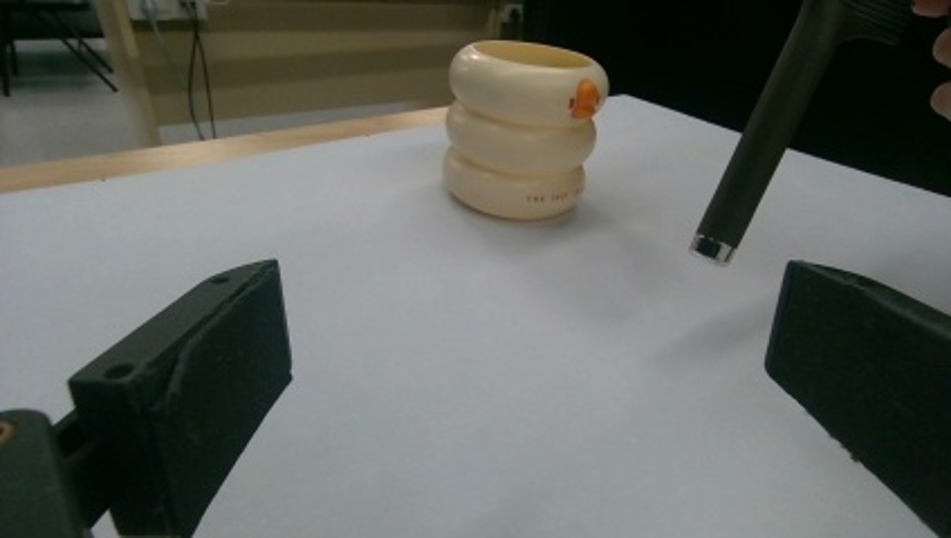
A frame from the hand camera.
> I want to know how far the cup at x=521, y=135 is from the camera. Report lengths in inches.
I'd say 11.6 in.
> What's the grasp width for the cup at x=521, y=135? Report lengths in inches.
I'd say 3.8 in.
